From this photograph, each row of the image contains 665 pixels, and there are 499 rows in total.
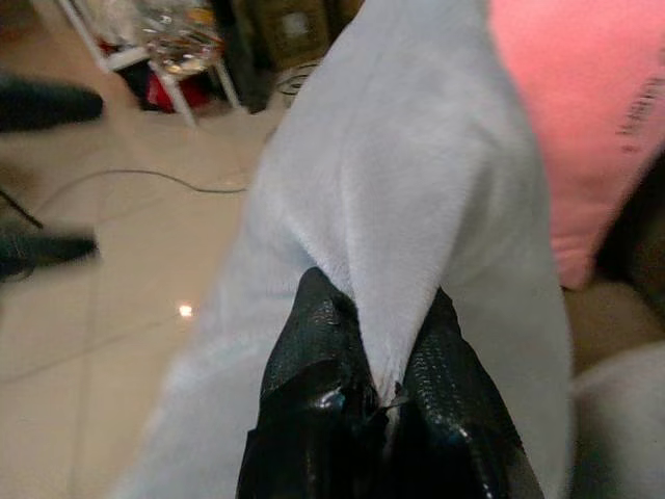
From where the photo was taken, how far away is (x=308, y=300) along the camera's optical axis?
0.07 meters

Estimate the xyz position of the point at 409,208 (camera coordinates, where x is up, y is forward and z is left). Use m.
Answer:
(0.007, 0.080, -0.015)

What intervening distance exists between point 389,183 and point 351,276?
2.4cm

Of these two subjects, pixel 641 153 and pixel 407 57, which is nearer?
pixel 407 57

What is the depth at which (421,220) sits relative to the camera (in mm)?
78

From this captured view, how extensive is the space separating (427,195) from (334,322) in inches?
1.30

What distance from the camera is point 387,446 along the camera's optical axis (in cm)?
6.1

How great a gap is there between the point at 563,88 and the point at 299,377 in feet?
1.53

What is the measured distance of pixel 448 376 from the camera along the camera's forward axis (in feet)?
0.20

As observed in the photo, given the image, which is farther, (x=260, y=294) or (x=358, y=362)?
(x=260, y=294)

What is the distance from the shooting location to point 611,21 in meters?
0.39

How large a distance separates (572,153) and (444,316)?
1.493 feet

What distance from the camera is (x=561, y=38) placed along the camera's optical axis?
1.358 ft

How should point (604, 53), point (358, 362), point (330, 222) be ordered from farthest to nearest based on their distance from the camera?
1. point (604, 53)
2. point (330, 222)
3. point (358, 362)

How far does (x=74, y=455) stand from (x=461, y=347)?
1.22m

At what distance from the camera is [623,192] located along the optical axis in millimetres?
455

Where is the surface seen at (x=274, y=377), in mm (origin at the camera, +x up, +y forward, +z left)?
(-20, 64, 9)

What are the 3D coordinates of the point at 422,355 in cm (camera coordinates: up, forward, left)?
(-1.6, 6.3, -1.4)

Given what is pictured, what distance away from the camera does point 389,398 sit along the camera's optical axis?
0.06 meters

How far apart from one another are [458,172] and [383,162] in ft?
0.05

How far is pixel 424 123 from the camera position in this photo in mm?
103

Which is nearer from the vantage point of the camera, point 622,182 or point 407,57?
point 407,57

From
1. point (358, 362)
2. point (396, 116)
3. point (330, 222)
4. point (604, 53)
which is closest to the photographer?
point (358, 362)
